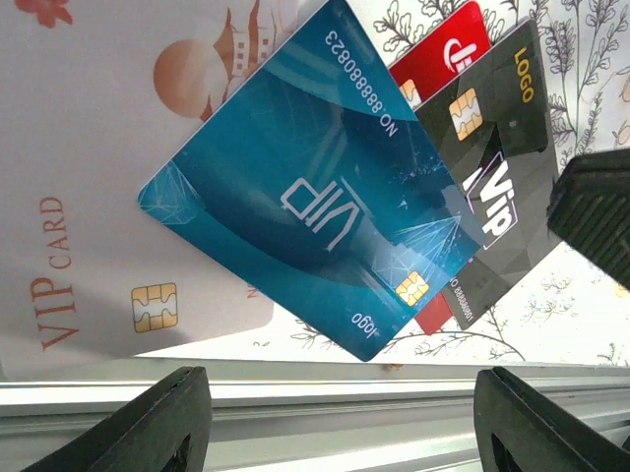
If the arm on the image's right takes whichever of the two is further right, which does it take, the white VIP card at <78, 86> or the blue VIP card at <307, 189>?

the blue VIP card

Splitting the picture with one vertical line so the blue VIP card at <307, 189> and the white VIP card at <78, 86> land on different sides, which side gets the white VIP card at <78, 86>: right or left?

left

